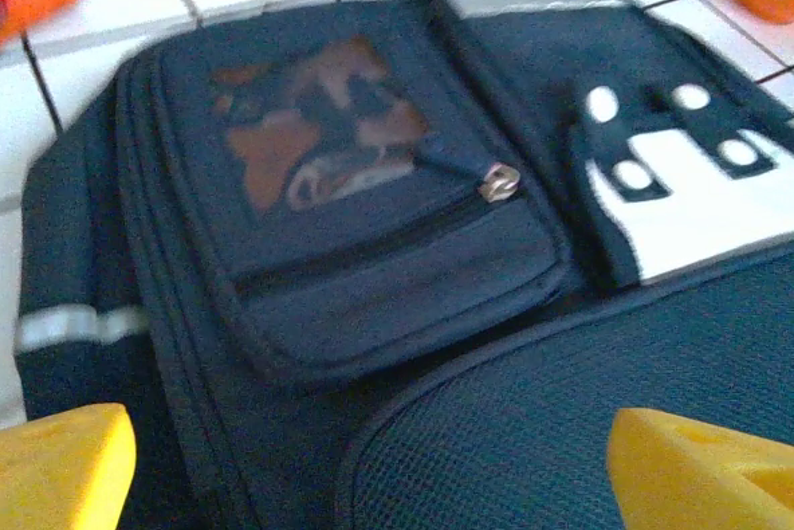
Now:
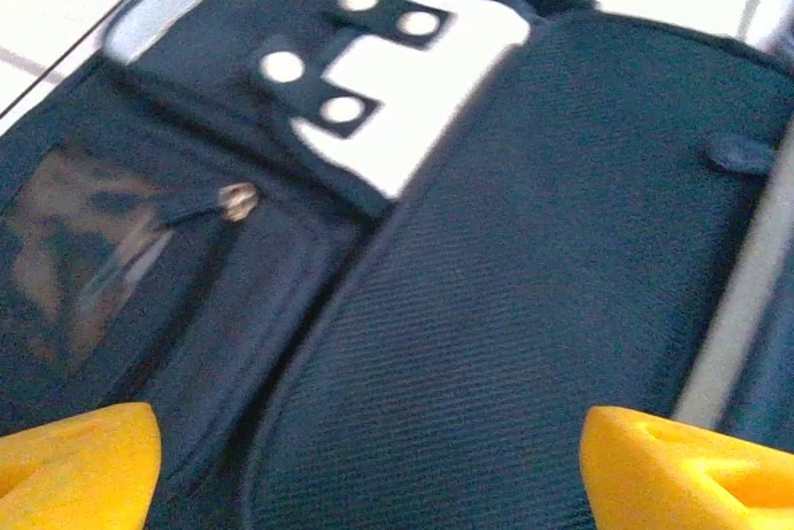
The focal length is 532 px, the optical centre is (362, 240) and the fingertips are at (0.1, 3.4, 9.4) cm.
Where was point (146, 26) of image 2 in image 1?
out of view
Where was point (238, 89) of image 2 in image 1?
[544, 97]
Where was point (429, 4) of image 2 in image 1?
[758, 145]
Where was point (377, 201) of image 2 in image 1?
[630, 274]
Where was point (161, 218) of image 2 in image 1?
[413, 149]
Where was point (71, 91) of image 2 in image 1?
[390, 5]
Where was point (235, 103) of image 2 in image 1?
[535, 107]
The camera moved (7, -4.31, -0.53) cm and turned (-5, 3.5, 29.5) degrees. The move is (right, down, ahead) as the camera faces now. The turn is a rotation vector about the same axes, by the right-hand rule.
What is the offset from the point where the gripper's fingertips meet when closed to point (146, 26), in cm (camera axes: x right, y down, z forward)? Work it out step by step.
Match in image 1: out of view, so can't triangulate
Estimated depth ≈ 26.0 cm
Right of the camera = (x - centre x) · depth / focal length = (146 - 362) · 26.0 / 532 = -10.6 cm
Down from the camera = (y - centre y) · depth / focal length = (26 - 240) · 26.0 / 532 = -10.5 cm
From the fingertips = (right, down, depth) - fingertips = (-10.6, -10.5, 26.0) - (0.1, 3.4, 9.4) = (-10.7, -13.9, 16.6) cm
Between the fingers? no
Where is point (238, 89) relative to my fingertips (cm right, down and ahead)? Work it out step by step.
Match in image 1: (544, 97)
Lens distortion: small
Corrected for the turn = (544, 97) rotated by (5, -3.5, -29.5) degrees = (408, -15)
Disparity in x = 408 - 238 = 170 px
Pixels from centre = 408 - 362 = 46 px
Depth = (focal length · move right - pixels from centre · move ahead) / disparity = (532 · 7 - 46 · (-0.53)) / 170 = (3724 - (-24.38)) / 170 = 3748.38 / 170 = 22.0 cm
Right of the camera = (x - centre x) · depth / focal length = (238 - 362) · 22.0 / 532 = -5.1 cm
Down from the camera = (y - centre y) · depth / focal length = (89 - 240) · 22.0 / 532 = -6.2 cm
From the fingertips = (right, down, depth) - fingertips = (-5.1, -6.2, 22.0) - (0.1, 3.4, 9.4) = (-5.2, -9.6, 12.6) cm
Between the fingers? no
